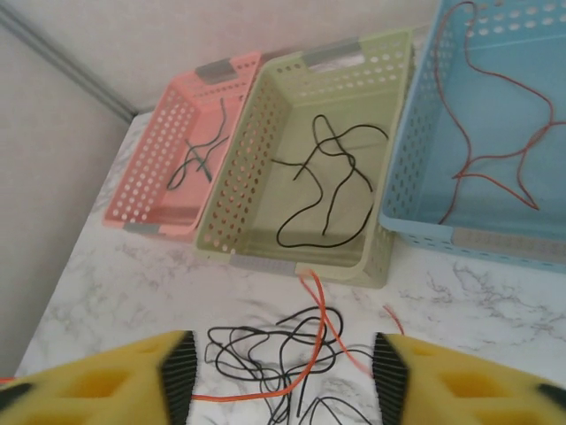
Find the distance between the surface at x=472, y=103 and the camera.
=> The depth is 15.3 inches.
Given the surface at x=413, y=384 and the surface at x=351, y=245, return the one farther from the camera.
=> It would be the surface at x=351, y=245.
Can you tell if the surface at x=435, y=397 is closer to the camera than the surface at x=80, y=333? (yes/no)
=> Yes
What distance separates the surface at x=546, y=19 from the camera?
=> The depth is 14.4 inches.
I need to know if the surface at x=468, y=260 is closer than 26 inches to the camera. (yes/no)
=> Yes
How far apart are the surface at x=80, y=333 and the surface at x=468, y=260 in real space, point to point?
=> The distance is about 22.9 inches.
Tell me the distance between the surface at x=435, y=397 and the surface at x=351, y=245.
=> 13.0 inches
